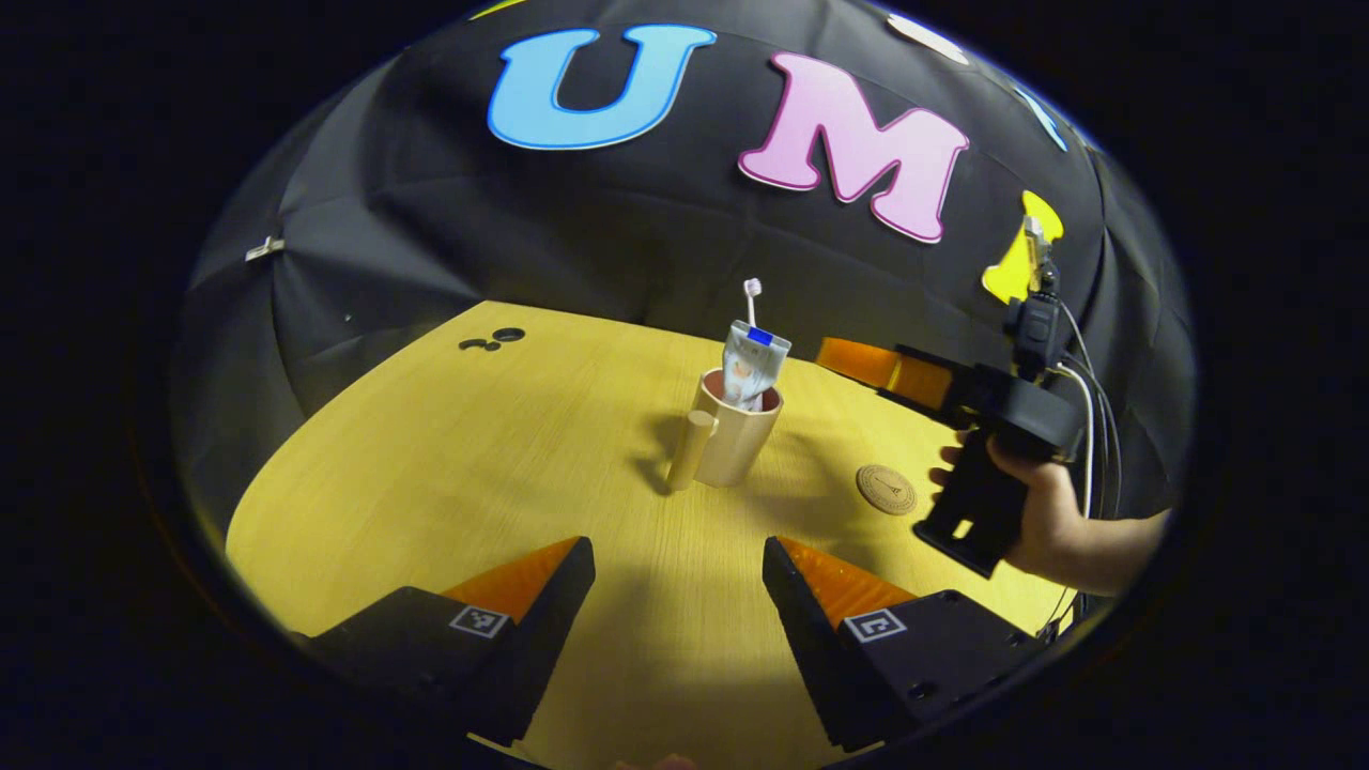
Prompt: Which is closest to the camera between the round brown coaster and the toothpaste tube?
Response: The toothpaste tube.

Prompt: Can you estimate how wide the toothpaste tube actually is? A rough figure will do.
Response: 5cm.

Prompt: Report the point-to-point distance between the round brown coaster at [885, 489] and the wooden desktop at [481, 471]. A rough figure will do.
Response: 44cm.

